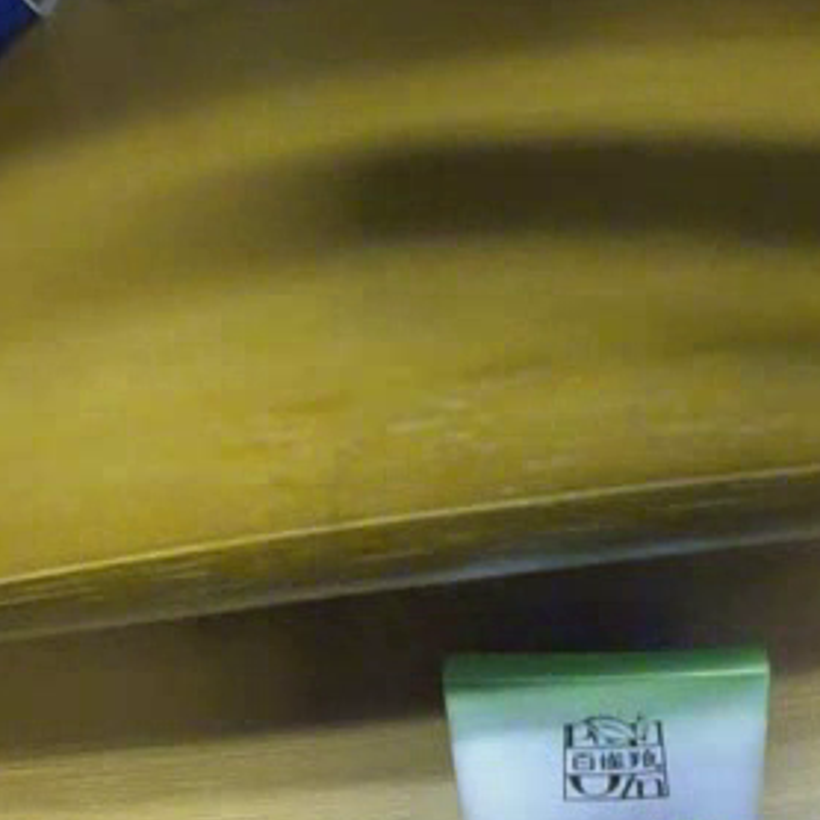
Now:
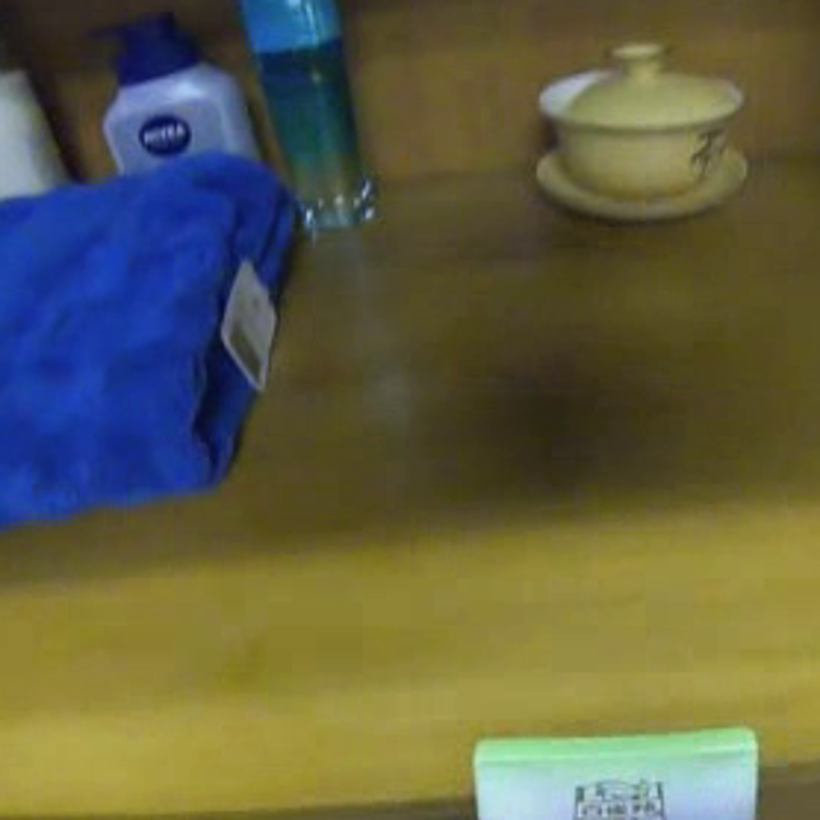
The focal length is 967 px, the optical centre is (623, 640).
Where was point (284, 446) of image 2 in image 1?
[88, 106]
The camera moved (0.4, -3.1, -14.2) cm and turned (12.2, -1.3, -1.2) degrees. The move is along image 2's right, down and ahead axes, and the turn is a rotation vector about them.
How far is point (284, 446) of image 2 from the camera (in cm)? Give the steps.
In image 1: (88, 106)
Lens distortion: too large to triangulate
Depth ≈ 33.6 cm
